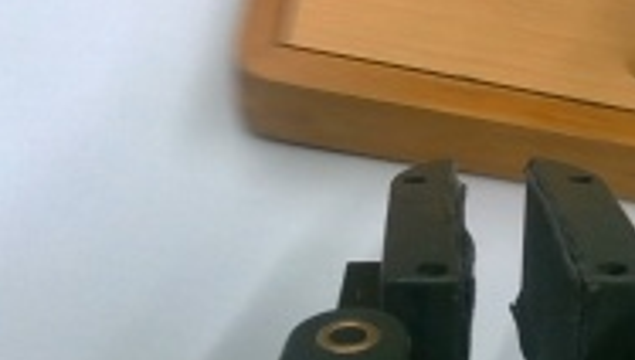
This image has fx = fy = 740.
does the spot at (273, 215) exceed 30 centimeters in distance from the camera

No.

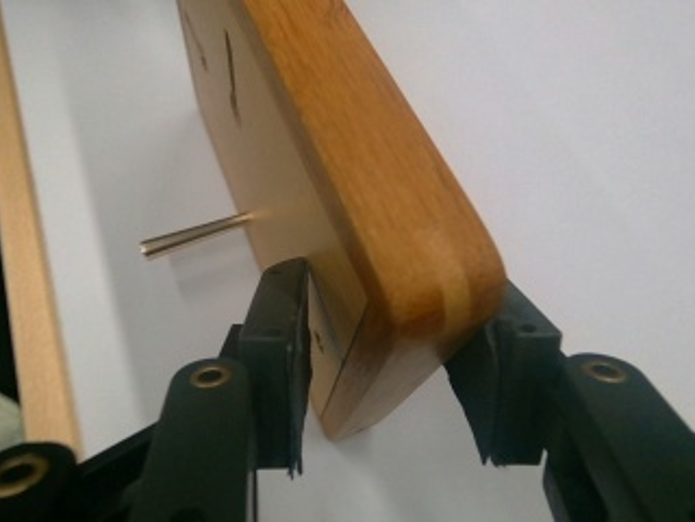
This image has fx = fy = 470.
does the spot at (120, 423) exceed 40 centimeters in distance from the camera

No.

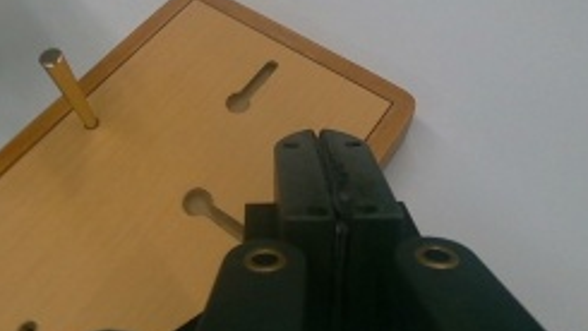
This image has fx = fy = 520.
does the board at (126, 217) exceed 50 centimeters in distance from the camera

No.

